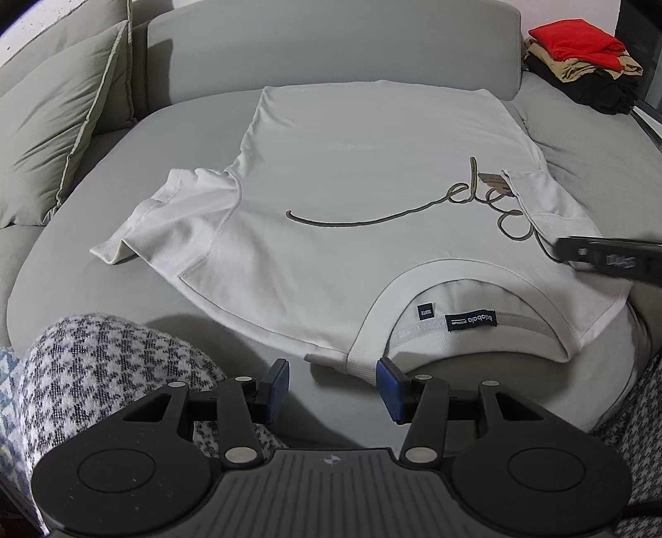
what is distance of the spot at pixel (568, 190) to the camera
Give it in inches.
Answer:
~12.6in
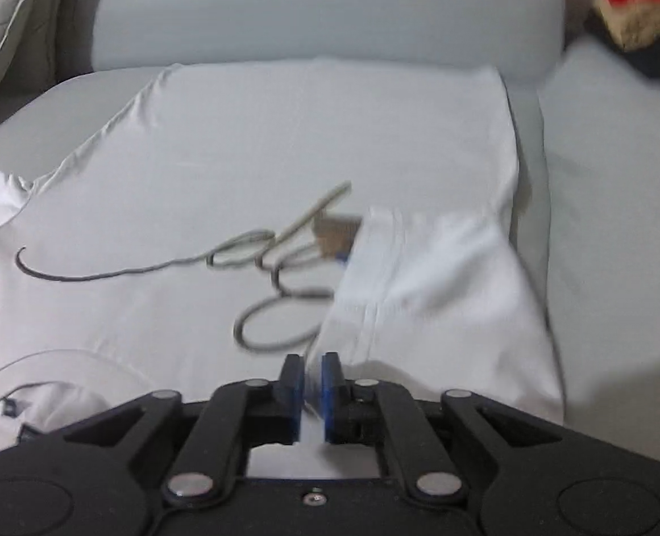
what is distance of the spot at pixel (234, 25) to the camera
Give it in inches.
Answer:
~21.7in
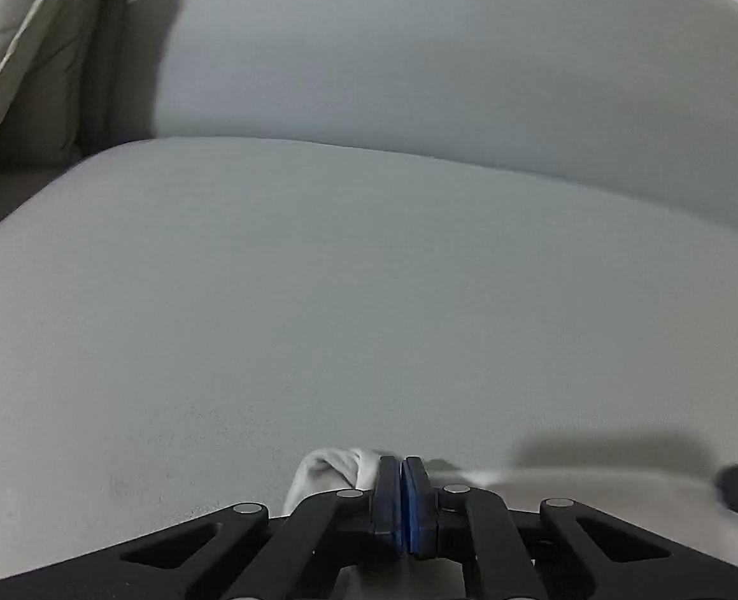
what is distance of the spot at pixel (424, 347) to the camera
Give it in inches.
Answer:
~8.1in
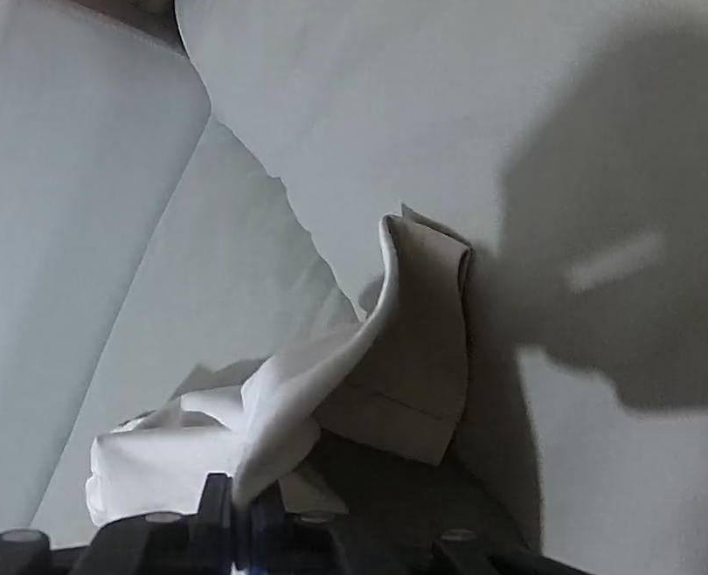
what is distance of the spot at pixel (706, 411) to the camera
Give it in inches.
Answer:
~5.3in
